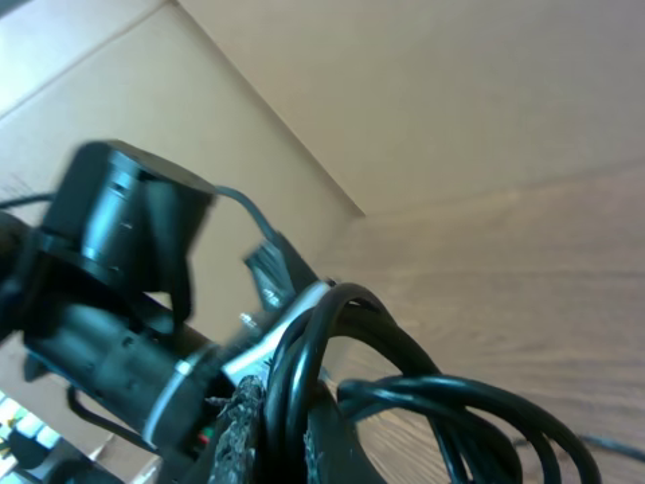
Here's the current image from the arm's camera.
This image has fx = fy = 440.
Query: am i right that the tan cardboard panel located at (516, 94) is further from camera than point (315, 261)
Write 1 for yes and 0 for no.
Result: 0
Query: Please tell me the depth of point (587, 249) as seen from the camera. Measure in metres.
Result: approximately 0.467 metres
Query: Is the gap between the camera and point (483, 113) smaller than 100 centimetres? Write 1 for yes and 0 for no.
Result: 1
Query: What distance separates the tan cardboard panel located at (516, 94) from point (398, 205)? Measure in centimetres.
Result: approximately 38.0 centimetres
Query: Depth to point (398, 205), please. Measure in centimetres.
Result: approximately 89.7 centimetres
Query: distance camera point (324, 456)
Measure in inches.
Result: approximately 2.4 inches
